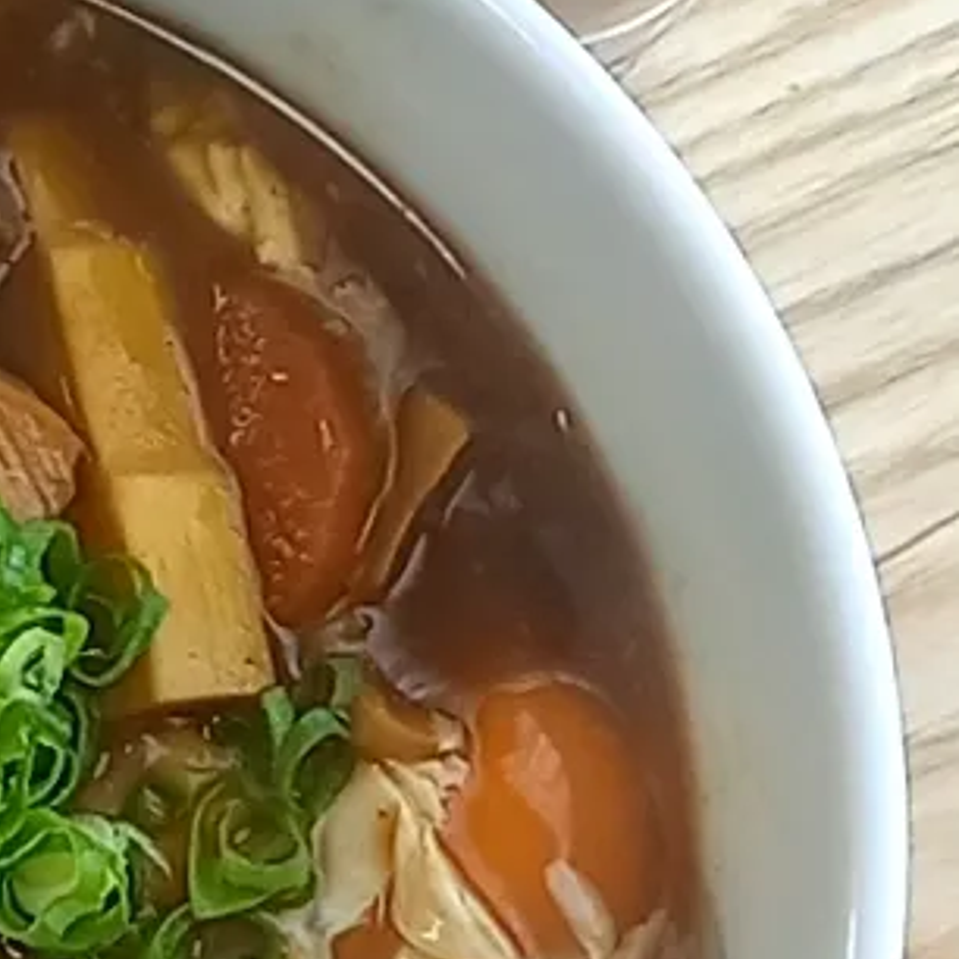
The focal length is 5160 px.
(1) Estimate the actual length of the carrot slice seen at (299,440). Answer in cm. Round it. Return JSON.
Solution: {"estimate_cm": 3}
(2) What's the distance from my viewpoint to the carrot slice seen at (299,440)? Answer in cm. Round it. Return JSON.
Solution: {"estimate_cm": 43}
